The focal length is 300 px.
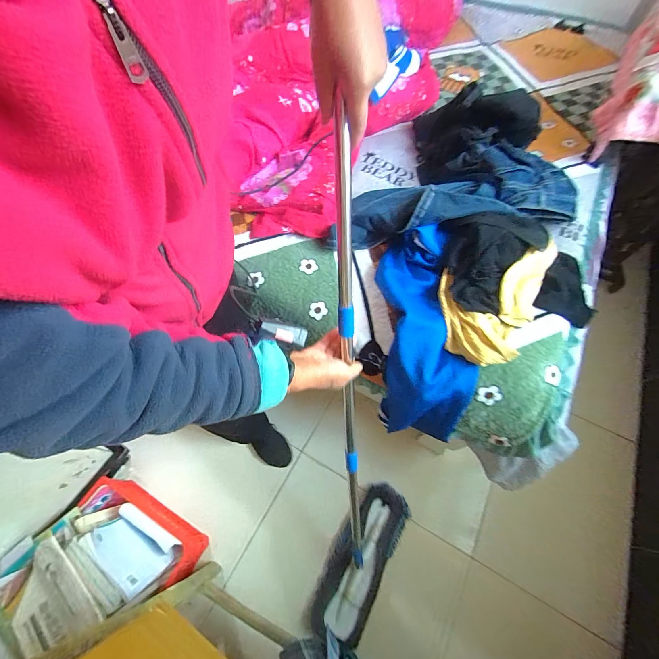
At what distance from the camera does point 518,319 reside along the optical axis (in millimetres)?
642

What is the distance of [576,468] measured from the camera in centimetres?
116.9

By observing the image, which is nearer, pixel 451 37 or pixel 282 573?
pixel 282 573

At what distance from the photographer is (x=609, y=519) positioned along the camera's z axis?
990 millimetres

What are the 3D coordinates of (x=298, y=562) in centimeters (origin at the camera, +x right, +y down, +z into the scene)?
(-9.2, 69.3, 89.9)

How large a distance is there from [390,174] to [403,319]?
1.911 ft

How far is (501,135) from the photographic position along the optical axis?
84.6 centimetres

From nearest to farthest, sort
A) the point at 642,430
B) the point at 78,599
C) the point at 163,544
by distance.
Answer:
1. the point at 78,599
2. the point at 163,544
3. the point at 642,430

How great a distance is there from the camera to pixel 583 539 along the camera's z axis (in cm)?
102.3

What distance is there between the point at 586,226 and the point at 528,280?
1.215 feet

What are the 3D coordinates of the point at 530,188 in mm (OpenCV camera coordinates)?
(470, -331, 708)

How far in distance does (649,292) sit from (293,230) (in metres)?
1.639

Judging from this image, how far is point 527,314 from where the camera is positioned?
647 millimetres

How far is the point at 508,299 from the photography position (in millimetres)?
646

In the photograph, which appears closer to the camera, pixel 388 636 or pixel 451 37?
pixel 388 636

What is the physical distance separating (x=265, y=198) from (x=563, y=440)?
88.5cm

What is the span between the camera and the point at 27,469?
78.0 centimetres

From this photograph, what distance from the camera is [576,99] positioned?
1141 millimetres

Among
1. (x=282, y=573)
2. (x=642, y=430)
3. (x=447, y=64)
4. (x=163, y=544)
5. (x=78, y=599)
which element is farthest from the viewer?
(x=447, y=64)

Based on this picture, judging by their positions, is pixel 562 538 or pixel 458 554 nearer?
pixel 458 554

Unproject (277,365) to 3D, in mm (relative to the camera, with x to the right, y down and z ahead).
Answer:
(-64, 45, 375)

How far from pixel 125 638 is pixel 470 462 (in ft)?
3.128

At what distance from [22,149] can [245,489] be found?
1.086 m
